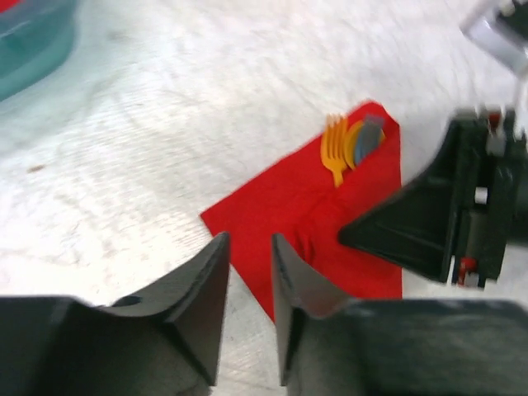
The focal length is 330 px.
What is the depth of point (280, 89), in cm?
29.4
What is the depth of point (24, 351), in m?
0.030
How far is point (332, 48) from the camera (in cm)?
31.4
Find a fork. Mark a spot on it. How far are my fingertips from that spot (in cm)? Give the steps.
Where the fingertips would meet: at (251, 239), depth ≈ 14.9 cm
Fork: at (332, 154), depth ≈ 28.5 cm
Forward = object depth - fingertip depth = 28.5 - 14.9 = 13.6 cm
Right of the fingertips ≈ 6.7 cm
Down from the fingertips ≈ -5.8 cm
Straight-line distance = √(forward² + right² + down²) = √(13.6² + 6.7² + (-5.8)²) = 16.2 cm
